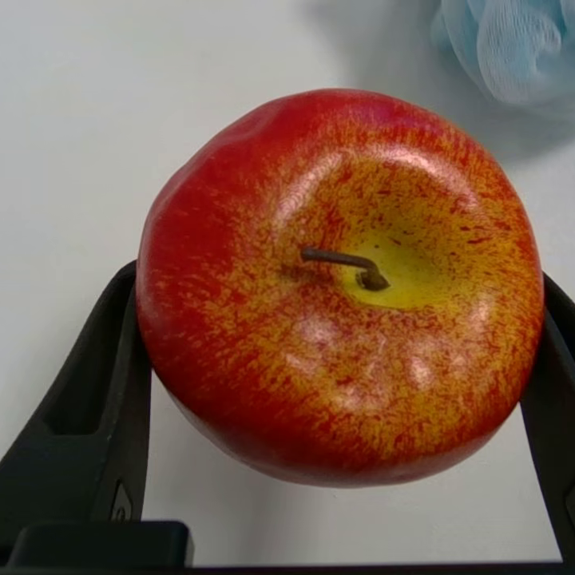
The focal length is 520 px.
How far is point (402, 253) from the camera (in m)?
0.090
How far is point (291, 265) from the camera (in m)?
0.082
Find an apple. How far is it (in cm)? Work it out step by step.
Position in the image: (340, 302)
Opposite edges: (339, 89), (339, 485)
Apparent span = 485 - 89 = 396 px
Actual span ≈ 6.8 cm
Depth = focal length × actual span / apparent span = 520 × 6.8 / 396 = 8.9 cm
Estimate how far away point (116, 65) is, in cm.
21.4
